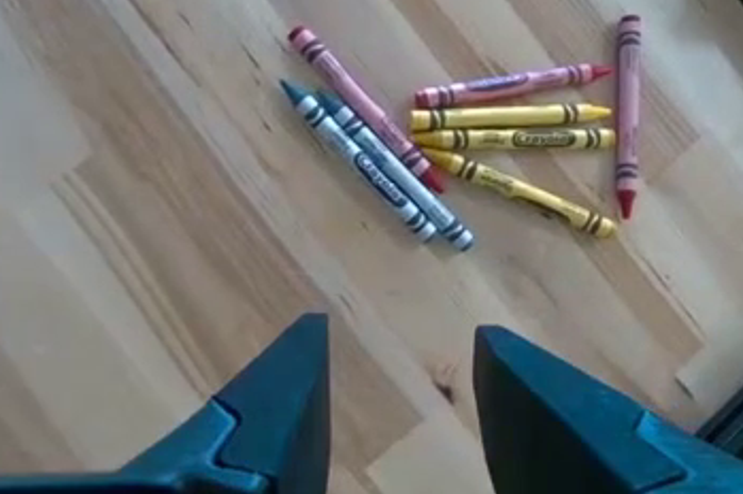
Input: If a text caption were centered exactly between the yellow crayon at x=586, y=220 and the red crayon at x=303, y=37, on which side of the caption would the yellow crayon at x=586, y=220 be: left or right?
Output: right
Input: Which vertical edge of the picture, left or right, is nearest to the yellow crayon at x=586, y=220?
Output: right
